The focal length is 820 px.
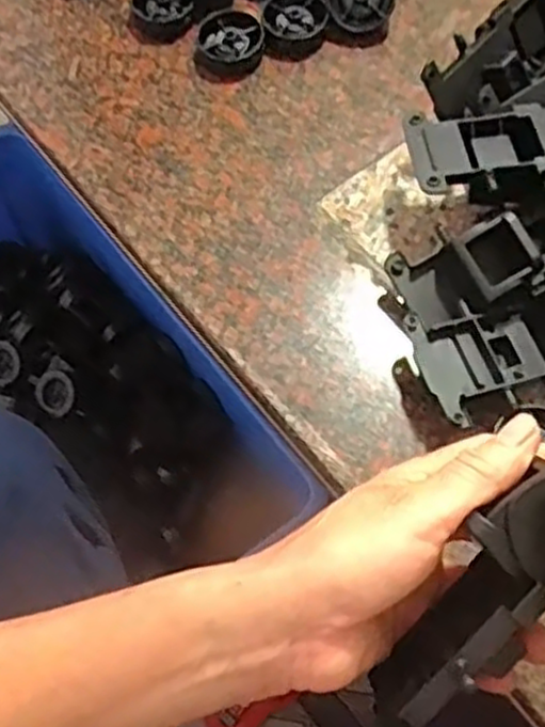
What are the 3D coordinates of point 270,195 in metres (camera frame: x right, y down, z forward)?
(-0.002, -0.111, 0.559)

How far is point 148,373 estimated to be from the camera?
89.4 centimetres

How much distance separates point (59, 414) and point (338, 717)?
525 mm

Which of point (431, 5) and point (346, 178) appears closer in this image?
point (346, 178)

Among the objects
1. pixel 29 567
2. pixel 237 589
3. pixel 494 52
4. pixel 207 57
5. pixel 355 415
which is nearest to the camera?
pixel 237 589

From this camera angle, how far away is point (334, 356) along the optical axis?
50.3 cm

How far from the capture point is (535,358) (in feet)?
1.59

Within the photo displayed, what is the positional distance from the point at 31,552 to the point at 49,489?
0.097ft

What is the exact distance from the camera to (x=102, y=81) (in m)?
0.61

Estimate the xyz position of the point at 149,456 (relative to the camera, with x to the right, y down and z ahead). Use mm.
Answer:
(-123, 93, 810)

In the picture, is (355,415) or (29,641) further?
(355,415)

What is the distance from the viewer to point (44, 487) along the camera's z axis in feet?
1.21

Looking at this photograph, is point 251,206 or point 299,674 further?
point 251,206

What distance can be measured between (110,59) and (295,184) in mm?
179

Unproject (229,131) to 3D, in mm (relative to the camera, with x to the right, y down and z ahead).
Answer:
(-30, -160, 583)

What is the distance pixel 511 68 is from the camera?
0.54 m

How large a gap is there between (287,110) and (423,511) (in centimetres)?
38.2

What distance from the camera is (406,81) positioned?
1.979 ft

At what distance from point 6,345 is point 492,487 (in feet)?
1.98

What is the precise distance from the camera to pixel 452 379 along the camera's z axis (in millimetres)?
466

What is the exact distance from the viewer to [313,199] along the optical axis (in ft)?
1.83

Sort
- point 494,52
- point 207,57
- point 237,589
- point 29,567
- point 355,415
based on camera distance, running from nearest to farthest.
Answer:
point 237,589 → point 29,567 → point 355,415 → point 494,52 → point 207,57

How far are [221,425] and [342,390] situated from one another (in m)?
0.40
